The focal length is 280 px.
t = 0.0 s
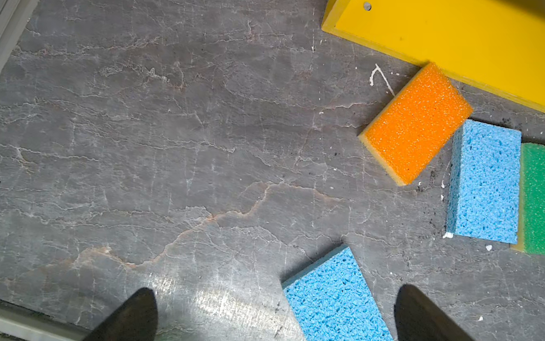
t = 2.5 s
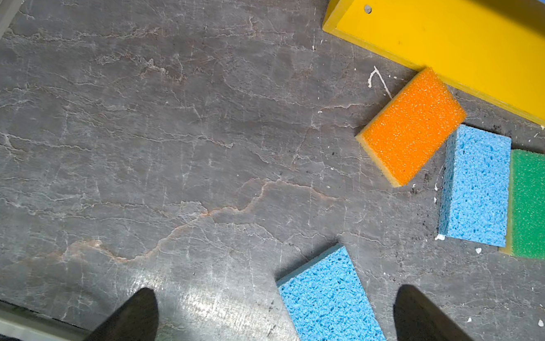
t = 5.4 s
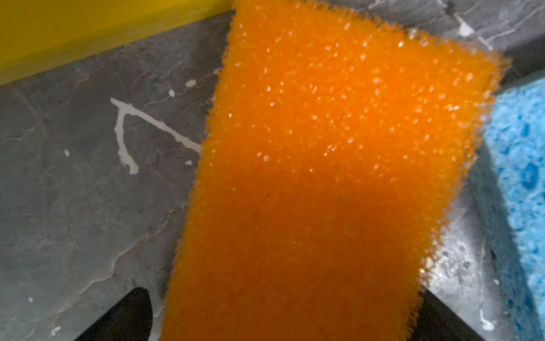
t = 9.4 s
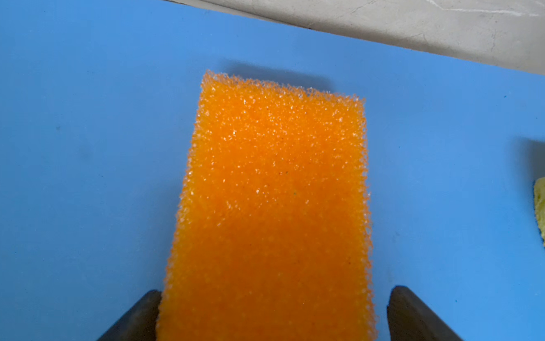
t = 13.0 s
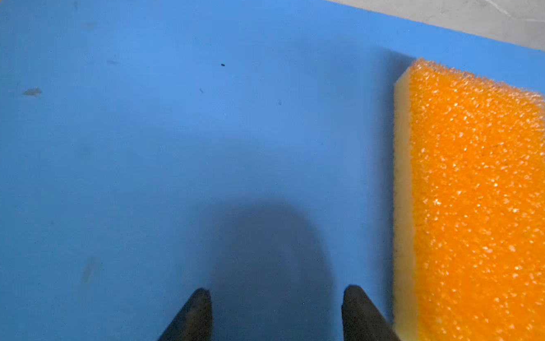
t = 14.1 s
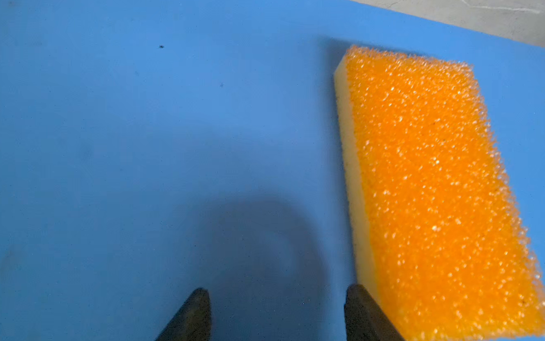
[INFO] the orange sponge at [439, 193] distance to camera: 4 inches
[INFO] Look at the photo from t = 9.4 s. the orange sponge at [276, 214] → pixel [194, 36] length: 4 inches
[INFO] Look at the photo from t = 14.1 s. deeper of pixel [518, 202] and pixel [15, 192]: Pixel [518, 202]
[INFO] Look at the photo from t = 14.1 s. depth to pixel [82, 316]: 4 inches
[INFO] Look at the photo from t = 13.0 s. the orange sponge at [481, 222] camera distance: 4 inches
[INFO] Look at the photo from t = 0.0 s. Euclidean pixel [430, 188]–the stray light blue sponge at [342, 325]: 7 inches
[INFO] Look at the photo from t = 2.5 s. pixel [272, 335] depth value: 11 inches
